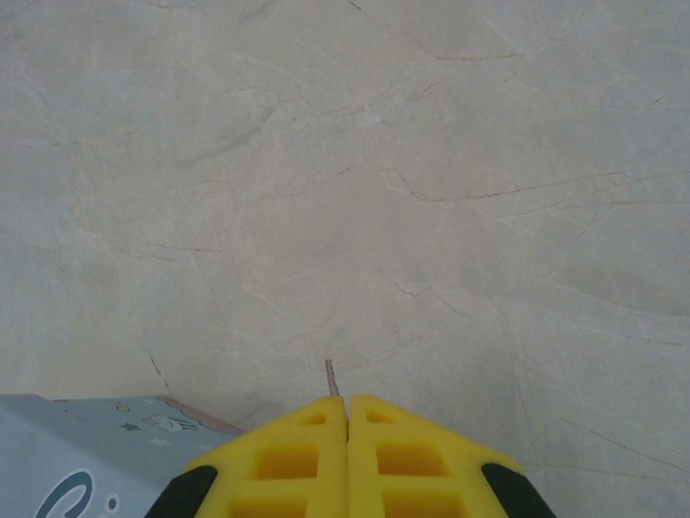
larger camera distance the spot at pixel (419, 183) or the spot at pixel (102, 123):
The spot at pixel (102, 123)
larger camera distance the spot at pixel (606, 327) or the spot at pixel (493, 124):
The spot at pixel (493, 124)
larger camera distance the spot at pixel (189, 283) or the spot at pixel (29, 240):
The spot at pixel (29, 240)
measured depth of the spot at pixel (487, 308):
16 cm
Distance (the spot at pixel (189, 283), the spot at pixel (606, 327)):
17 cm
